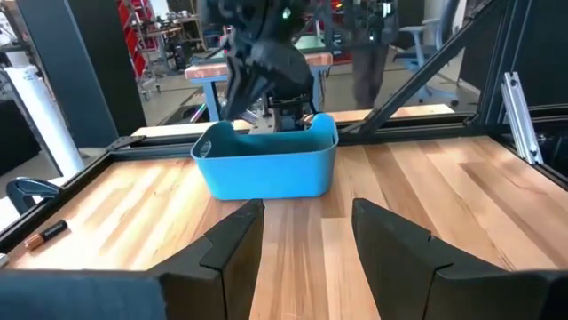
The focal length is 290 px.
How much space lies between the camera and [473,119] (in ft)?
1.675

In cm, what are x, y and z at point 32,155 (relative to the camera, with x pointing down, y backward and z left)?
(-7.6, -293.0, 261.2)

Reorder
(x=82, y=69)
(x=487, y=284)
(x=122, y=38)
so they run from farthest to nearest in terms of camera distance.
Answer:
(x=122, y=38) > (x=82, y=69) > (x=487, y=284)

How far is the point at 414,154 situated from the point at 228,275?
1.595 ft

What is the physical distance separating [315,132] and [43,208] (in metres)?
0.432

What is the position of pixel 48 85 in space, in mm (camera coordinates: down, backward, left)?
(-716, -2658, 2220)

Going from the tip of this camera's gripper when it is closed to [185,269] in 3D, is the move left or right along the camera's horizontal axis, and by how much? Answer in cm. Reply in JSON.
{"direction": "left", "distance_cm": 3.0}

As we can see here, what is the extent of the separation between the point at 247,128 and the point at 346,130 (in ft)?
0.750

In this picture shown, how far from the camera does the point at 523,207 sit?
346 mm

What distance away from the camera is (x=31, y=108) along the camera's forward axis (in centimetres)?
187.2

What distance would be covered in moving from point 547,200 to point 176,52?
5.766 meters

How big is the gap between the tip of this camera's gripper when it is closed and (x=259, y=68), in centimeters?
24.6

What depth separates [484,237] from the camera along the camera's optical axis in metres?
0.312

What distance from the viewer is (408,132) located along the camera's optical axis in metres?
0.524

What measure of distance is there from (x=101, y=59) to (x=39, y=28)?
1.594 feet

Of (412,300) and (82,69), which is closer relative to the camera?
(412,300)

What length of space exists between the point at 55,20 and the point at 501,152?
10.347 ft

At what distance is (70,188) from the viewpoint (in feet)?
1.567

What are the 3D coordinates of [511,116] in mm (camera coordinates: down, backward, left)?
(-74, -454, -360)

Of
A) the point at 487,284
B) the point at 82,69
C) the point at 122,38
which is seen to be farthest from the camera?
the point at 122,38

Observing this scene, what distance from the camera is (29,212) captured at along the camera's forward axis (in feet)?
1.372

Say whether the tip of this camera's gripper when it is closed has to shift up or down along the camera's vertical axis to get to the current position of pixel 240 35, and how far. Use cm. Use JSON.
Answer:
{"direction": "up", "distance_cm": 15.9}

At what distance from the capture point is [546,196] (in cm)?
36.1

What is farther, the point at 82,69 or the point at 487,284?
the point at 82,69

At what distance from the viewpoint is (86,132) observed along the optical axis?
284.3 centimetres

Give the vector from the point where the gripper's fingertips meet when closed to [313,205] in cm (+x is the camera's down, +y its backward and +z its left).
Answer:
(4.0, -28.5, -2.8)

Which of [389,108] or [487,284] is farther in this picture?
[389,108]
